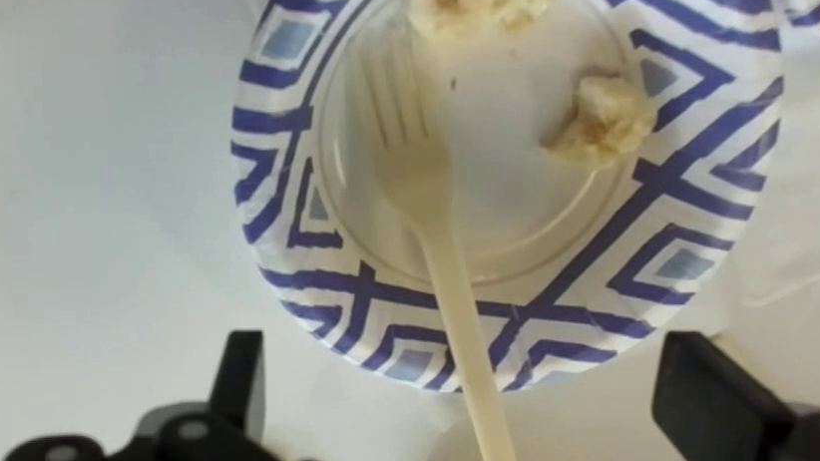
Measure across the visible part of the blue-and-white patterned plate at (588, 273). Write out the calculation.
Real size ~ 14.6 cm
Edges: (234, 158), (767, 158)
Size in the image = 767 - 234 = 533 px
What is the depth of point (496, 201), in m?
0.235
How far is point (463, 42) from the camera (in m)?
0.215
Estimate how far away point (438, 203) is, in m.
0.227
